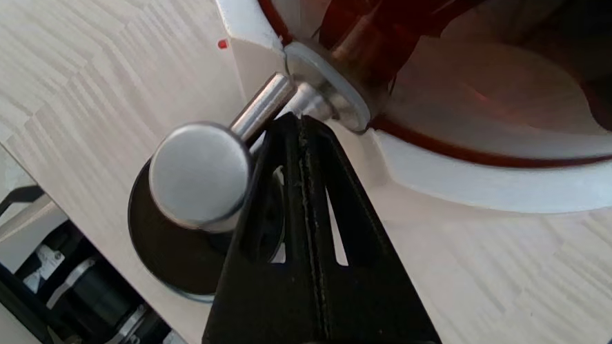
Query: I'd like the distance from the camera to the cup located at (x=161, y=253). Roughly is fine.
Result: 20 cm
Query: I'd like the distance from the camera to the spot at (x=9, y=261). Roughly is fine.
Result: 85 cm
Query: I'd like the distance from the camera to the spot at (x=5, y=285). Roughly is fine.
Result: 46 cm
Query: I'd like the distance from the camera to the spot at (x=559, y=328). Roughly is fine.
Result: 35 cm
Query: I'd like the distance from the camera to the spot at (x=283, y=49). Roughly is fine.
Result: 12 cm
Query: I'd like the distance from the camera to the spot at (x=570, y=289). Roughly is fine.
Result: 35 cm
